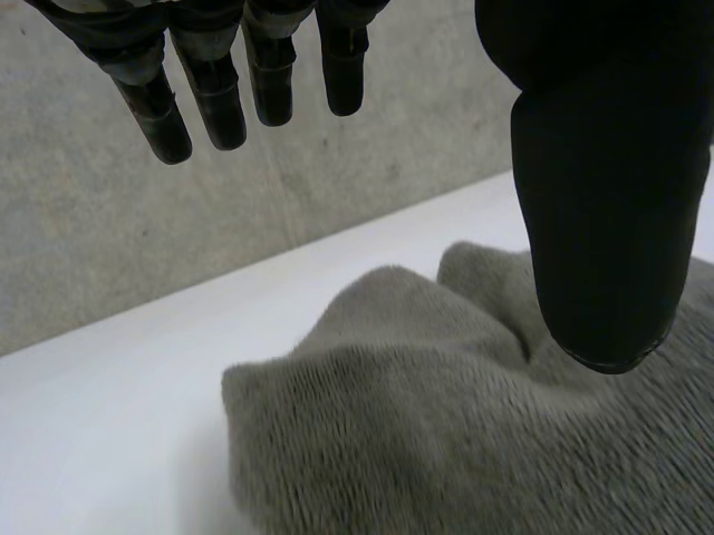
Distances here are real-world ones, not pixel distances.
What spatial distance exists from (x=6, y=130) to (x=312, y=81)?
0.42 metres

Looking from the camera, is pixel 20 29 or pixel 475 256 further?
pixel 20 29

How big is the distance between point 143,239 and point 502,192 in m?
0.60

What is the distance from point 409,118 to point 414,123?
1.2 cm

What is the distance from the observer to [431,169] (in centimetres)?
82.2

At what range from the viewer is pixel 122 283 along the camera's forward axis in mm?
642

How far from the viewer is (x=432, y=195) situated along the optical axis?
836 mm

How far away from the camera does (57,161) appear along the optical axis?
1.892ft

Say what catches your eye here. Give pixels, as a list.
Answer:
- towel (446,424)

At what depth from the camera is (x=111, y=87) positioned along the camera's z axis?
1.907 ft

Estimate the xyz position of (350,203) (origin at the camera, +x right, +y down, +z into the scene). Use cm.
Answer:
(-1.3, -11.9, 76.9)

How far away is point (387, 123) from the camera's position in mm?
764

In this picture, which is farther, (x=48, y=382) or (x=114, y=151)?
(x=114, y=151)

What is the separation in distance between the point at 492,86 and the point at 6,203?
812 millimetres

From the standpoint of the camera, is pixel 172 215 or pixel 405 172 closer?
pixel 172 215

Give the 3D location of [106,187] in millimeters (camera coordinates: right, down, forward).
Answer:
(-351, -117, 607)

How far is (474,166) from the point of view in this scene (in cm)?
86.3

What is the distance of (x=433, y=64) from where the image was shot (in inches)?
30.47
